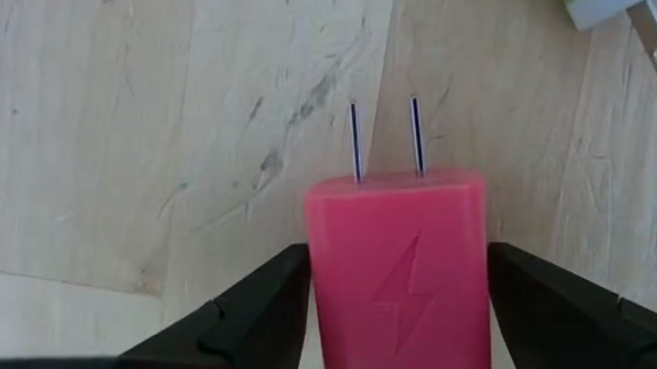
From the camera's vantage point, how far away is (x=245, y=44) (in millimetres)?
102

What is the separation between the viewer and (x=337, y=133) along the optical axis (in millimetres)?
104

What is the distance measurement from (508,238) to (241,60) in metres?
0.076

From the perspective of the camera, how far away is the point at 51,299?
119mm

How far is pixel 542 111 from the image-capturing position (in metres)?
0.099

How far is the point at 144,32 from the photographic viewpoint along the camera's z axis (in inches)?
4.08

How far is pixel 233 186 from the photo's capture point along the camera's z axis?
10.9cm

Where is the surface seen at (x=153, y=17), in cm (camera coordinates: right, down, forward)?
(-4.0, -3.8, 10.3)

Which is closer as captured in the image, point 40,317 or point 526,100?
point 526,100

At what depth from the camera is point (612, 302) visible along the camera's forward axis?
69mm

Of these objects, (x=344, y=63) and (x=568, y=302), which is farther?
(x=344, y=63)

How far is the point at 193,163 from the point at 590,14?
9.3cm

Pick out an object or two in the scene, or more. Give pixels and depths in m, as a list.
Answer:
- pink wall charger (400, 289): 0.086 m

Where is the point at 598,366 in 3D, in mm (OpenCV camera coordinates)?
(40, 27, 63)

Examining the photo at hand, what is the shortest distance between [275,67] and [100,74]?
4.1cm

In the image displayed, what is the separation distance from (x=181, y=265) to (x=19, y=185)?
0.144 feet

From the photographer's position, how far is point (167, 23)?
10.3 cm

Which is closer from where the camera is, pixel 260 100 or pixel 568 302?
pixel 568 302
